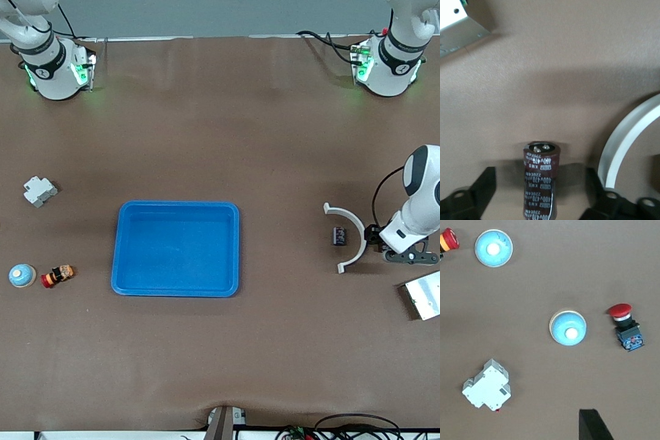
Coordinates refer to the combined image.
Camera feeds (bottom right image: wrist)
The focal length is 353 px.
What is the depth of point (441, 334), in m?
0.632
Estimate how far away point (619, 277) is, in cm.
61.1
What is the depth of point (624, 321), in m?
0.604
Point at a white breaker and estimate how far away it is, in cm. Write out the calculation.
Location: (488, 386)
Opposite edges: (472, 404), (507, 372)
Size in pixels = √((507 - 472)² + (404 - 372)²) = 47 px
Real size ≈ 8.4 cm
Distance = focal length × real size / size in pixels = 353 × 8.4 / 47 = 63.1 cm
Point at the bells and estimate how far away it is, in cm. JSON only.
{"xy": [495, 247], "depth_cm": 56.8}
